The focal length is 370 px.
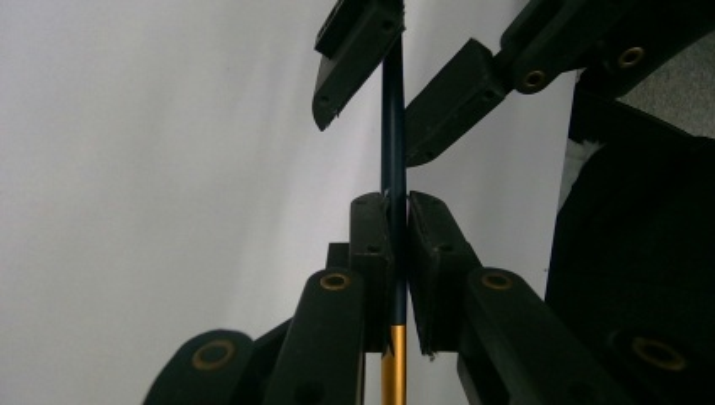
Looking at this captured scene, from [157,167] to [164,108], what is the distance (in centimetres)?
3.2

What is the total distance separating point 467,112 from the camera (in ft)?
0.344

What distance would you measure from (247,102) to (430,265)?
0.158 m

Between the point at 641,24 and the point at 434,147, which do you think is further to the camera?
the point at 434,147

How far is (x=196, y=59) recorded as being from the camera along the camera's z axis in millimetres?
199

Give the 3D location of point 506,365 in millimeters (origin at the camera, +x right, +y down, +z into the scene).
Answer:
(22, 24, 55)

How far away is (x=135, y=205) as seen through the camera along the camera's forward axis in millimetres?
182

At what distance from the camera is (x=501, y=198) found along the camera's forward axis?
20.2 centimetres

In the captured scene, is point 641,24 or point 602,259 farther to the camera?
point 602,259

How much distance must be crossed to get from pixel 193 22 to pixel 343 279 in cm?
19.6

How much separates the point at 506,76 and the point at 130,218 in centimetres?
17.8

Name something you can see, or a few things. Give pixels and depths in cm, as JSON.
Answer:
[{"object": "thin dark blue pencil", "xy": [393, 134], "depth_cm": 8.9}]

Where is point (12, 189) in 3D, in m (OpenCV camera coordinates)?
(-0.168, -0.006, 0.177)

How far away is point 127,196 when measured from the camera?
182mm

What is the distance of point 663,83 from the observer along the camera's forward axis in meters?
0.830

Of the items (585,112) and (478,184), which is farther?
(585,112)

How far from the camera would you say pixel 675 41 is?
85 millimetres

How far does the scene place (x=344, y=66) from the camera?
0.083 metres
